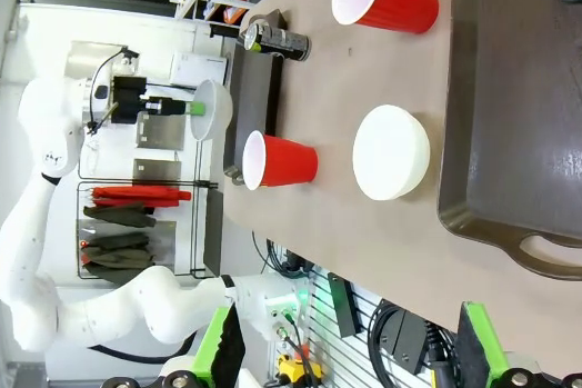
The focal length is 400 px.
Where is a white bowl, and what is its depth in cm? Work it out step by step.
Location: (391, 145)
Opposite edges: (391, 106), (391, 199)
Size in the image = 199 - 106 = 93 px
Actual size ≈ 10.7 cm
Distance = focal length · actual size / size in the image = 400 · 10.7 / 93 = 46.0 cm
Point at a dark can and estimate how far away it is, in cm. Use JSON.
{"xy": [266, 39], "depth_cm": 66.8}
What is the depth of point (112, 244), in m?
3.360
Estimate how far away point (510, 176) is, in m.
0.370
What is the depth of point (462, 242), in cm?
42.1
